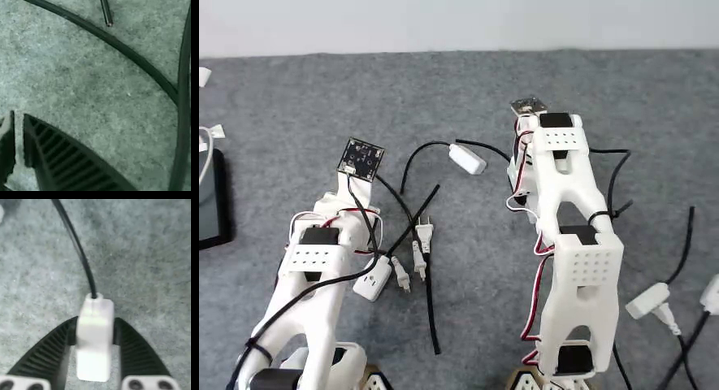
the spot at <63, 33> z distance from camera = 162 millimeters.
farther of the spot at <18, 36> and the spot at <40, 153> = The spot at <18, 36>.
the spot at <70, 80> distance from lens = 160 millimeters.
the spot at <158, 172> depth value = 157 millimeters.
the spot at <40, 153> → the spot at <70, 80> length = 60 millimeters.
